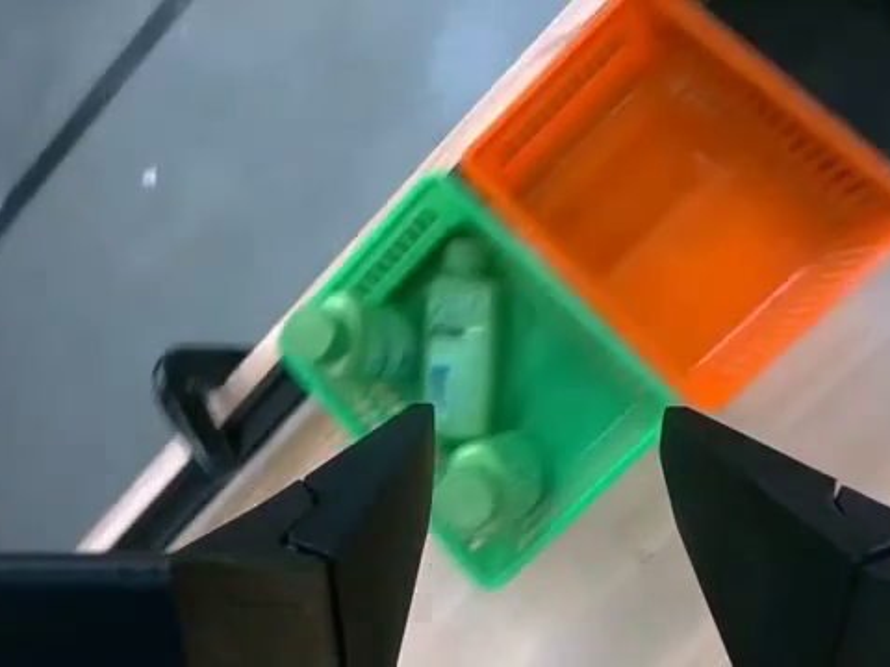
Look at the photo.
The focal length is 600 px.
What distance is the green bin at (603, 401) from the robot's fingertips? I need it in inches. Roughly is fine. Tell me briefly. -> 8in away.
